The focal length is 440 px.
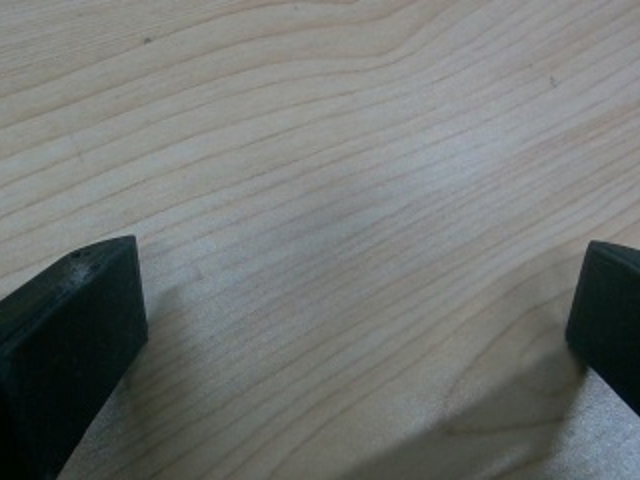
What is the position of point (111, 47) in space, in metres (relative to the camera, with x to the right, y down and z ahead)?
(-0.064, -0.059, 0.131)

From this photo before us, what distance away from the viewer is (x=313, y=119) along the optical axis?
120 millimetres

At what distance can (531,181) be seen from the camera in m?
0.113

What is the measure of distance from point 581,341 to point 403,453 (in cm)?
4.4

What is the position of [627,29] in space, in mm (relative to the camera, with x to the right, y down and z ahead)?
(98, -67, 138)

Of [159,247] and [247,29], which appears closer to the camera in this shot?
[159,247]

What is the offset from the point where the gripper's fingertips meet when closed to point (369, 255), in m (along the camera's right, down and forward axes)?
(0.003, -0.004, -0.010)

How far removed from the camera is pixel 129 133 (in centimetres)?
11.7

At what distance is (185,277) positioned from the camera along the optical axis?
3.95 inches

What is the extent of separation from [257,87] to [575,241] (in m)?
0.094

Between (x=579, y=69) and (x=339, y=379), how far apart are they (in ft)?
0.381

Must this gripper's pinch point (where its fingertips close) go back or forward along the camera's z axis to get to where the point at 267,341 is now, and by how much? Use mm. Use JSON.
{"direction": "back", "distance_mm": 19}

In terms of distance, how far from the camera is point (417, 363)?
9.3cm

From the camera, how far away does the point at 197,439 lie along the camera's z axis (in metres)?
0.086

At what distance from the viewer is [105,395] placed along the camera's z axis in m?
0.072

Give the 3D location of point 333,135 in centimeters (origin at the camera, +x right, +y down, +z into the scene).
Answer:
(0.4, -2.9, 11.8)

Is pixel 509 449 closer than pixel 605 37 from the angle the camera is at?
Yes

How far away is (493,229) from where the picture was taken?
10.7cm

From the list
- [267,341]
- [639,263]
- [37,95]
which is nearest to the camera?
[639,263]

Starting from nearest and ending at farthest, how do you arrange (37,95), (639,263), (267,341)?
(639,263) → (267,341) → (37,95)

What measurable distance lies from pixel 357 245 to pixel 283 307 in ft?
0.076

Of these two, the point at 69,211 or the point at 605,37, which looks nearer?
the point at 69,211

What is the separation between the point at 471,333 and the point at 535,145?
0.057 m

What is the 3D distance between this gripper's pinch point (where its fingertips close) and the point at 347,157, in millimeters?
30

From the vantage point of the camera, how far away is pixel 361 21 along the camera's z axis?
137 mm

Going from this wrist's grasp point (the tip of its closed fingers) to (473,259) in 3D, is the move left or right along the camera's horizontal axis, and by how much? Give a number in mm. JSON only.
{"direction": "right", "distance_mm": 28}

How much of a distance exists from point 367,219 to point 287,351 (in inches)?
1.47
